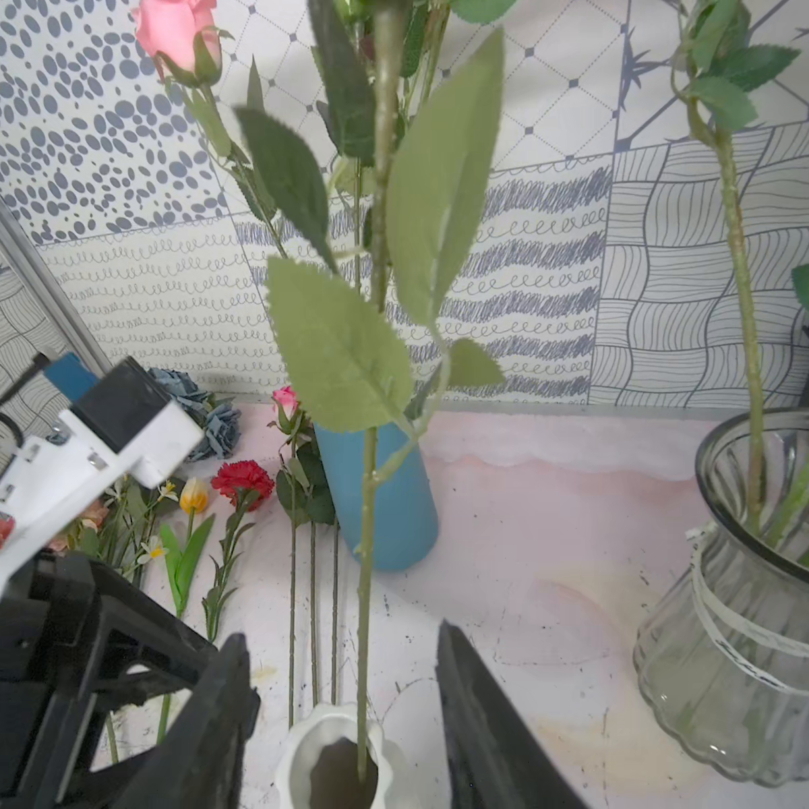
If the red carnation at (243, 476) must end up exactly halfway across the photo, which way does it travel, left or right? Right.
If paint floods the photo upward from the bottom, does the white vase at (327, 726) stay clear of it longer than the red carnation at (243, 476)? No.
Sweeping left in the camera image, does the gripper travel away from or toward the red carnation at (243, 476)? Toward.
When painting this scene from back to front, would the red carnation at (243, 476) be painted after the white vase at (327, 726)? No.
